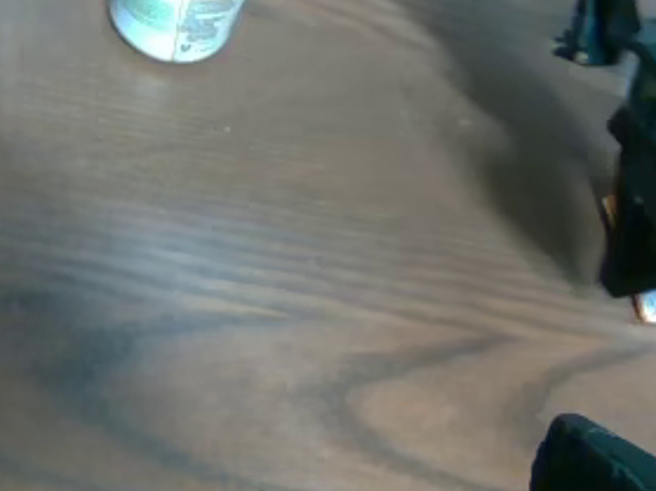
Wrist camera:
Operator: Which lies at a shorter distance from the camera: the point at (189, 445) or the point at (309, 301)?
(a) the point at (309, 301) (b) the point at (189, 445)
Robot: (b) the point at (189, 445)
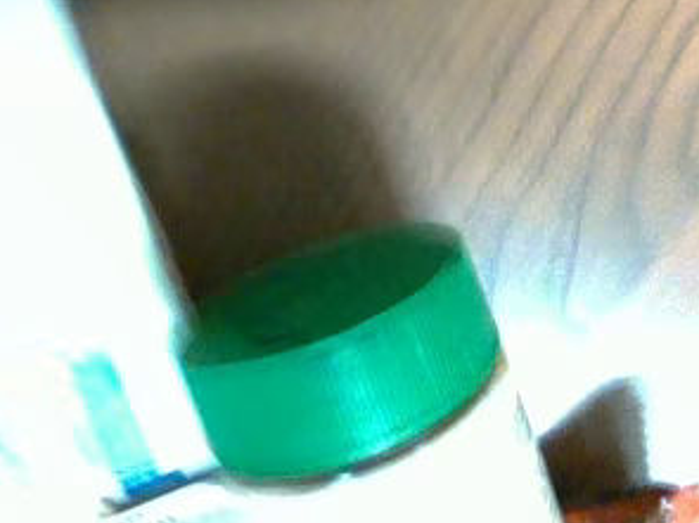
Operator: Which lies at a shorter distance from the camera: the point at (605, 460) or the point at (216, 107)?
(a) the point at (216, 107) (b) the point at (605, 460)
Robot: (a) the point at (216, 107)
